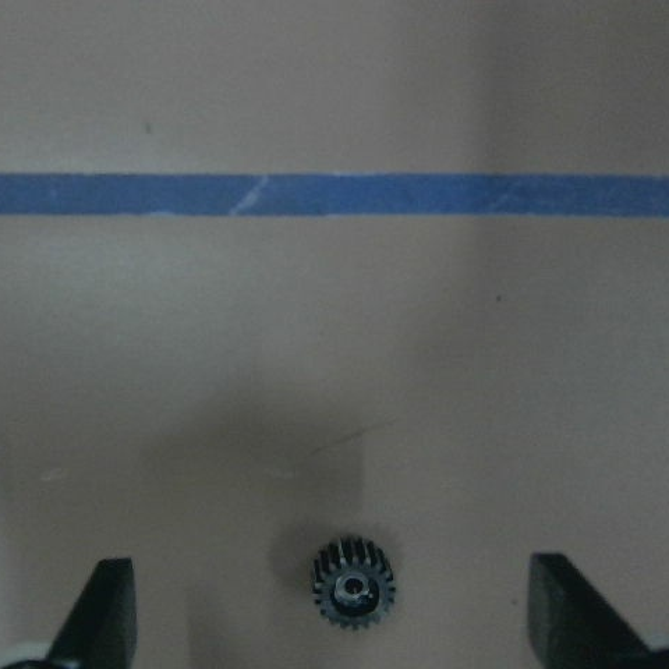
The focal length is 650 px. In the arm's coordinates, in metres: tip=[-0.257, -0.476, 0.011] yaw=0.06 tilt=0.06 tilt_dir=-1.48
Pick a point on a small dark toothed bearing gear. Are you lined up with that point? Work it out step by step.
Small dark toothed bearing gear: pixel (354, 588)
Where the gripper would land: (322, 537)
Gap right in the image ~ 0.008 m
Gap up in the image ~ -0.013 m
Image right, in the arm's axes = (cos(yaw), sin(yaw)) = (cos(0.06), sin(0.06)) = (0.998, 0.060)
Image up, in the arm's axes = (-sin(yaw), cos(yaw)) = (-0.060, 0.998)
Move = gap right * image right + gap up * image up = 0.008 * (0.998, 0.060) + (-0.013) * (-0.060, 0.998) = (0.009, -0.012) m
New position = tip + move = (-0.257, -0.476) + (0.009, -0.012) = (-0.248, -0.488) m
Distance to move = sqrt(0.009**2 + (-0.012)**2) = 0.015 m
Lined up (within 0.02 m)? 0.015 < 0.02, so yes
